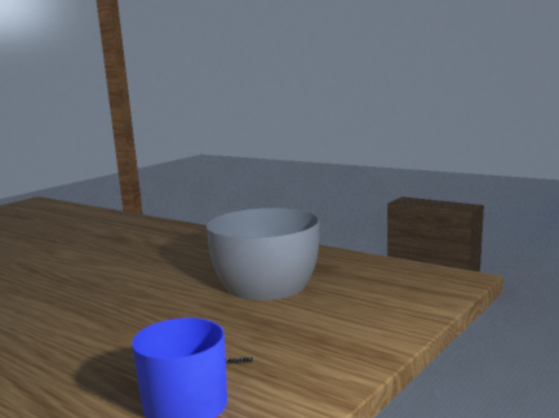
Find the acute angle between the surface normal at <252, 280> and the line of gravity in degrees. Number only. 74
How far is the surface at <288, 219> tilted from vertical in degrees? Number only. 2
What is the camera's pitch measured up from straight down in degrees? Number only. 76
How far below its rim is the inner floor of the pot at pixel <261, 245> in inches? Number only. 3.8
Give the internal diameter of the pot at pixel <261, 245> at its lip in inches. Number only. 6.4
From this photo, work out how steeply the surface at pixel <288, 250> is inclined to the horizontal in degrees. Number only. 87
